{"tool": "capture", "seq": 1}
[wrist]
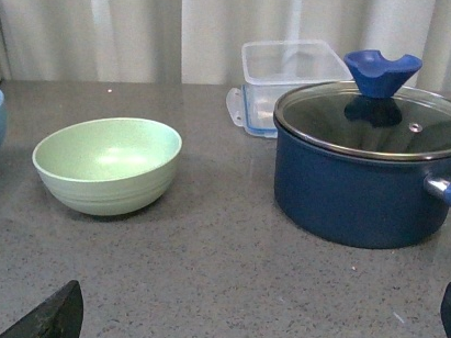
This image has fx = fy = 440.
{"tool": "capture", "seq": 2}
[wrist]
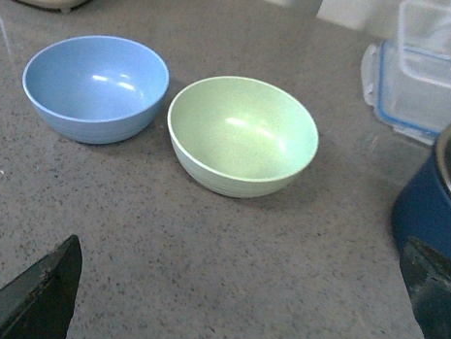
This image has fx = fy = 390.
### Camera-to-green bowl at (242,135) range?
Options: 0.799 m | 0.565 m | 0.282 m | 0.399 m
0.399 m

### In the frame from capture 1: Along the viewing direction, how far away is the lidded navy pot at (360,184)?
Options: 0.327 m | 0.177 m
0.327 m

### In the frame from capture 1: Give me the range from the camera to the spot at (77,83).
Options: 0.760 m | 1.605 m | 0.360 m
0.760 m

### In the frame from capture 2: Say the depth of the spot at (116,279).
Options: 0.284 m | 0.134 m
0.284 m

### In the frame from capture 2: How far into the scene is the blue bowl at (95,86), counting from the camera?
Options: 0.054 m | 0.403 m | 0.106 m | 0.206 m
0.403 m

